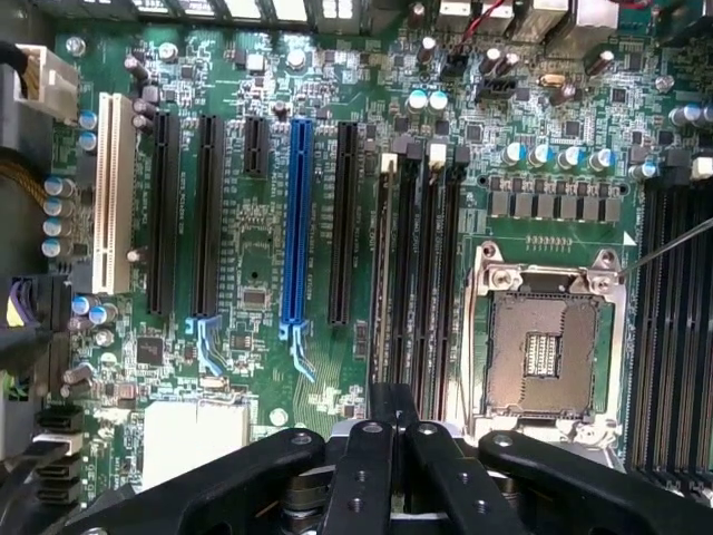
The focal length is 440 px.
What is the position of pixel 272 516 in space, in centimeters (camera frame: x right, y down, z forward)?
(-1.9, 5.5, 9.8)

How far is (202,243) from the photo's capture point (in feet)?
0.642

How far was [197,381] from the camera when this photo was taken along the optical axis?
0.204 metres

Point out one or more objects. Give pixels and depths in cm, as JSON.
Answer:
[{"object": "motherboard", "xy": [245, 279], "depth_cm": 20.3}, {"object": "processor socket", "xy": [547, 344], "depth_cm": 20.4}]

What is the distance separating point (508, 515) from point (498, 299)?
13.8cm

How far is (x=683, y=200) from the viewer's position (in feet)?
0.656

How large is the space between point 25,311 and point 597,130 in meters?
0.255

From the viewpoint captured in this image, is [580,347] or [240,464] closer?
[240,464]

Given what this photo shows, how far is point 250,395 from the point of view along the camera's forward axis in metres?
0.205

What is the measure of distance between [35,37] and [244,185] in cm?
11.2

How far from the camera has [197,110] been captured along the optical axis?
0.658 ft

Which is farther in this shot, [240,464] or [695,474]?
[695,474]

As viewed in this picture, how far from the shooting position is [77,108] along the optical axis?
0.198m

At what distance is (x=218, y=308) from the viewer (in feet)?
0.668

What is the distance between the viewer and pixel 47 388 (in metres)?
0.190

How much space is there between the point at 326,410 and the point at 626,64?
214 millimetres

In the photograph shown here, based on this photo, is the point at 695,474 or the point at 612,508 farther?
the point at 695,474

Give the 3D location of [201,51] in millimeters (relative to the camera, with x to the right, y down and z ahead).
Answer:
(-71, -101, 200)
